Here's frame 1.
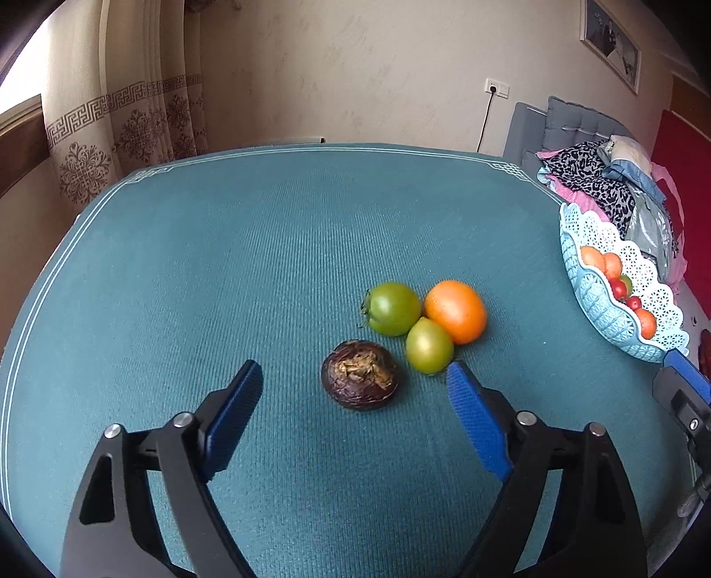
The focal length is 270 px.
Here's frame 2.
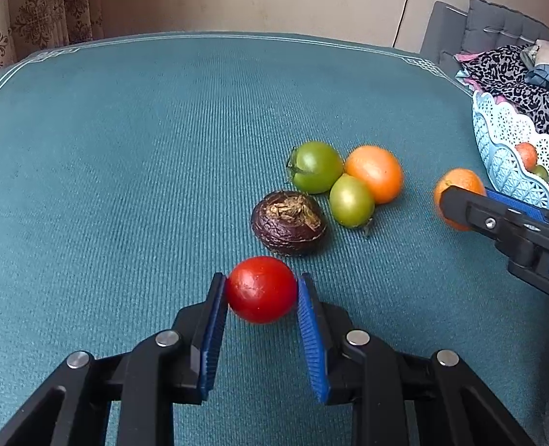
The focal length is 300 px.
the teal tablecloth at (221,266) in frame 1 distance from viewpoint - 200 mm
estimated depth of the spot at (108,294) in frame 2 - 133 mm
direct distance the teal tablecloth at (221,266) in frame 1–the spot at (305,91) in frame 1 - 1257 mm
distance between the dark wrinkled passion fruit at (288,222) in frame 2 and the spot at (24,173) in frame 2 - 199 mm
